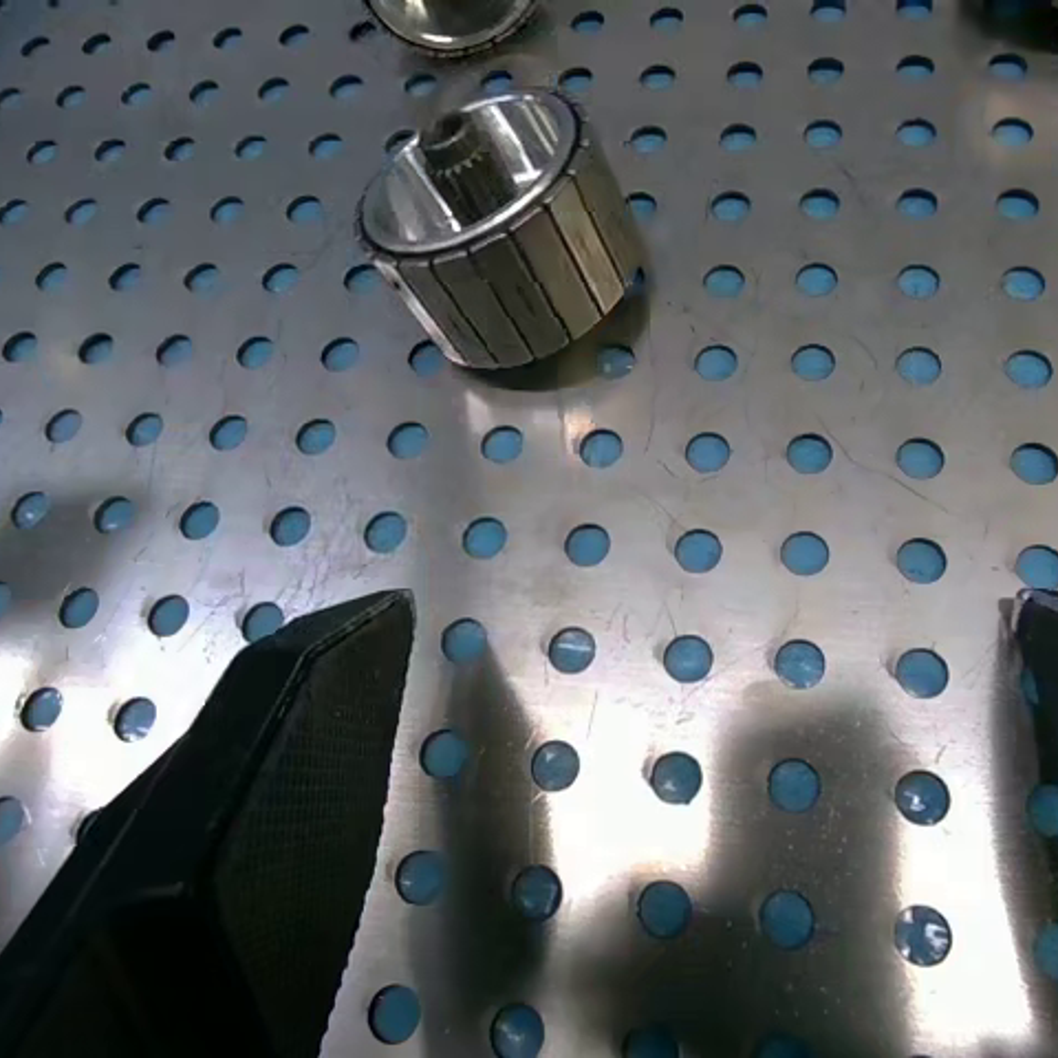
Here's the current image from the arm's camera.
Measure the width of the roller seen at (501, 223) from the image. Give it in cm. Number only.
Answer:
3.5
